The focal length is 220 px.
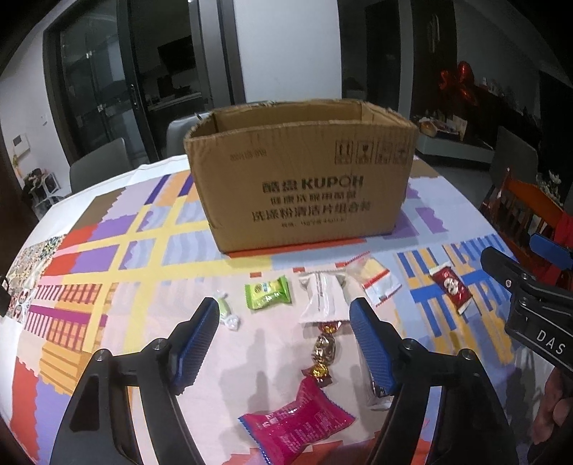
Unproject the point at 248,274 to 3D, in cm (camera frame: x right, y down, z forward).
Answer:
(-4.1, 3.6, 25.2)

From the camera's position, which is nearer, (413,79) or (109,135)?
(109,135)

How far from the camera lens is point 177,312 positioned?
0.718 ft

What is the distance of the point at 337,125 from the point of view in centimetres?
16.8

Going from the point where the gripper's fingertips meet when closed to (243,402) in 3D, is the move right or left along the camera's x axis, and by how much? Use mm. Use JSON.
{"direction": "left", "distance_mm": 35}

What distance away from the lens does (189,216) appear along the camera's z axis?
34.6 centimetres

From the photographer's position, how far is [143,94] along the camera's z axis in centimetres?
104.5

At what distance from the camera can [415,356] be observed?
6.2 cm

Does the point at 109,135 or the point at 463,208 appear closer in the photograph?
the point at 463,208

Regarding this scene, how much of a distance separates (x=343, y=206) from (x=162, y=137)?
11.932 ft

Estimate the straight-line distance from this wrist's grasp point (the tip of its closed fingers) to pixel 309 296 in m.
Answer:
0.076

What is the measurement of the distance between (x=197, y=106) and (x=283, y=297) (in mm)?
3398

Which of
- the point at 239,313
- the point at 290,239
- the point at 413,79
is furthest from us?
the point at 413,79

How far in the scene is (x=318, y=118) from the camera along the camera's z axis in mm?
289

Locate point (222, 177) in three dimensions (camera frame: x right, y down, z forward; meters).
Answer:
(-0.057, -0.062, 0.196)

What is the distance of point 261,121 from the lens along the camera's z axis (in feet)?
0.941

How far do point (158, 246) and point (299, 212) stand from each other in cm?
22.3

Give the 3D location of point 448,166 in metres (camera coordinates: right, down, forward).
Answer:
(1.948, -0.904, 1.953)

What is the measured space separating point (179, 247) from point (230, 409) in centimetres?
22.8

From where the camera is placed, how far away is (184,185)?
433 mm

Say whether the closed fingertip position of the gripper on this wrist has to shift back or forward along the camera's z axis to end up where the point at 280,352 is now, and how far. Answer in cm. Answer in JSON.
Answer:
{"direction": "forward", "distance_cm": 5.5}

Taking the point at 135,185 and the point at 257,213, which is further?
the point at 135,185

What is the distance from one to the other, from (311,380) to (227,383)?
0.075 meters

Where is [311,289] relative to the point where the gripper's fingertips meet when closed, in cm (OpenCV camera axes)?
(2.6, 0.8, 6.8)

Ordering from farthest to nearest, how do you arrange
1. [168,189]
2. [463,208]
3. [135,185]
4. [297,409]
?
[135,185], [168,189], [463,208], [297,409]

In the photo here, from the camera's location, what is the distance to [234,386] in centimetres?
16.3

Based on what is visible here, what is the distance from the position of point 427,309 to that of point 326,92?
1358 millimetres
